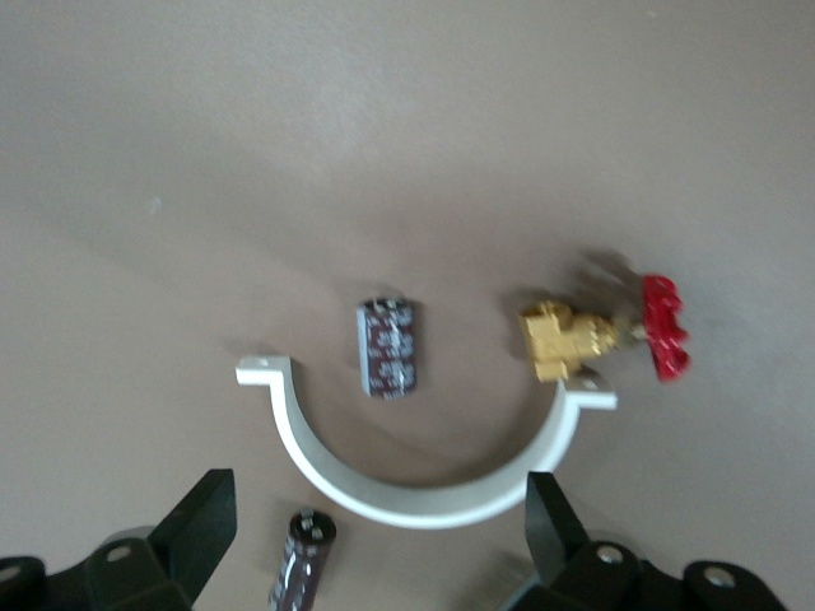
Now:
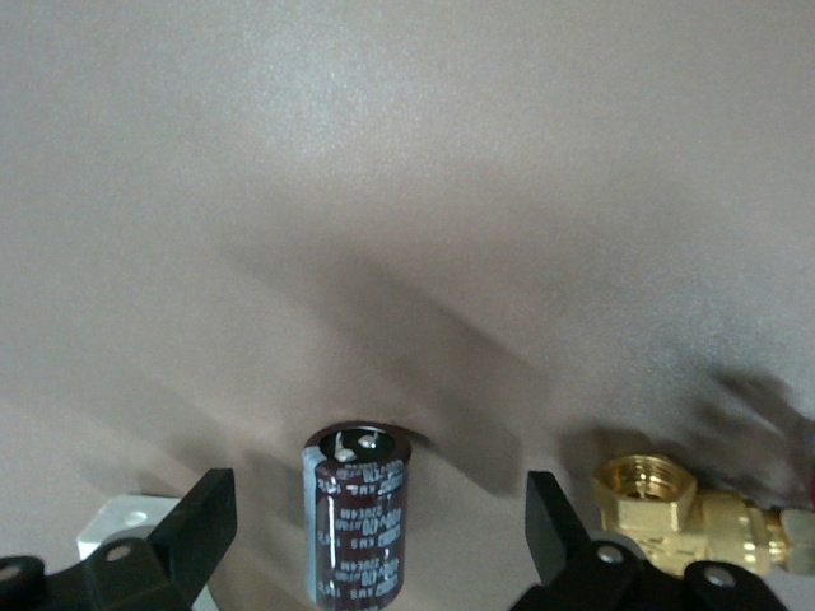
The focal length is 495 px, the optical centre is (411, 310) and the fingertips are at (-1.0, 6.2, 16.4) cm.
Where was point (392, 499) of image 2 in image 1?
[407, 330]
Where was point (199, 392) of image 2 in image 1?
[294, 288]
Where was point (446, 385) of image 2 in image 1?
[435, 273]
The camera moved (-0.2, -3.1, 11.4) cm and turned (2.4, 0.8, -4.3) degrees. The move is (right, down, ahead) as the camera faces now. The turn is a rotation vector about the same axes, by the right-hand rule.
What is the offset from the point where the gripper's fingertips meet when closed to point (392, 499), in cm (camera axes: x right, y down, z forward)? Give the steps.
In image 1: (407, 330)
Lens distortion: small
With the camera's turn undone = (407, 330) rotated by (-2.4, -0.8, 4.3) degrees = (398, 350)
Disparity in y = 350 - 499 = -149 px
Pixels from centre = 350 - 310 = 40 px
Depth = (focal length * move down - pixels from centre * move ahead) / disparity = (495 * (-3.1) - 40 * 11.4) / (-149) = (-1534.5 - 456) / (-149) = -1990.5 / (-149) = 13.4 cm
Right of the camera = (x - centre x) * depth / focal length = (392 - 411) * 13.4 / 495 = -0.5 cm
Down from the camera = (y - centre y) * depth / focal length = (499 - 310) * 13.4 / 495 = 5.1 cm
From the fingertips = (right, down, depth) - fingertips = (-0.5, 5.1, 13.4) - (-1.0, 6.2, 16.4) = (0.5, -1.1, -3.0) cm
Between the fingers? maybe
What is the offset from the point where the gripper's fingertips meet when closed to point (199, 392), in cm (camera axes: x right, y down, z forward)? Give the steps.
In image 1: (294, 288)
Lens distortion: small
With the camera's turn undone = (294, 288) rotated by (-2.4, -0.8, 4.3) degrees = (288, 300)
Disparity in y = 300 - 392 = -92 px
Pixels from centre = 300 - 310 = -10 px
Depth = (focal length * move down - pixels from centre * move ahead) / disparity = (495 * (-3.1) - (-10) * 11.4) / (-92) = (-1534.5 - (-114)) / (-92) = -1420.5 / (-92) = 15.4 cm
Right of the camera = (x - centre x) * depth / focal length = (199 - 411) * 15.4 / 495 = -6.6 cm
Down from the camera = (y - centre y) * depth / focal length = (392 - 310) * 15.4 / 495 = 2.6 cm
From the fingertips = (right, down, depth) - fingertips = (-6.6, 2.6, 15.4) - (-1.0, 6.2, 16.4) = (-5.6, -3.6, -1.0) cm
Between the fingers? no
